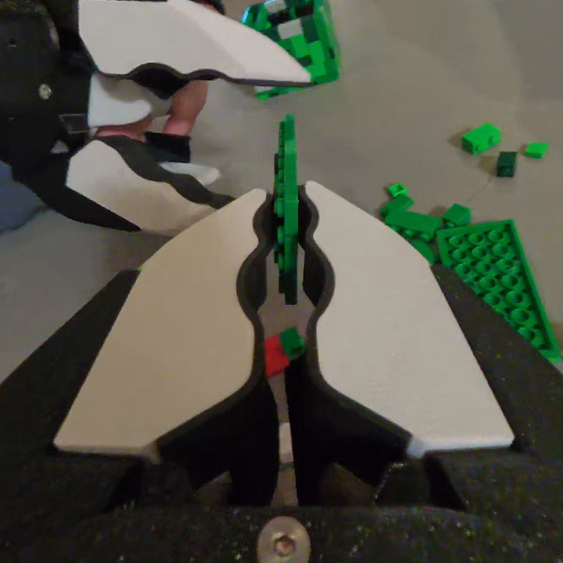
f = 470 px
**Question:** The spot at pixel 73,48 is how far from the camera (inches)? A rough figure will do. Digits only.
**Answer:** 7

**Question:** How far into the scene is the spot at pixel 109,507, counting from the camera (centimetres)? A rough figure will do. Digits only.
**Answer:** 6

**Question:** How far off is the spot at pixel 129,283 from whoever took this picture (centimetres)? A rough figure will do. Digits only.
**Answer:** 9

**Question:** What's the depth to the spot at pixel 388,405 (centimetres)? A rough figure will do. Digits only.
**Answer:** 7

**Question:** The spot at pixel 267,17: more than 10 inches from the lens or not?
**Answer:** Yes.

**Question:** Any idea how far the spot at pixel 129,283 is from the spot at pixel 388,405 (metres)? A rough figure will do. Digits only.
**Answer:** 0.05

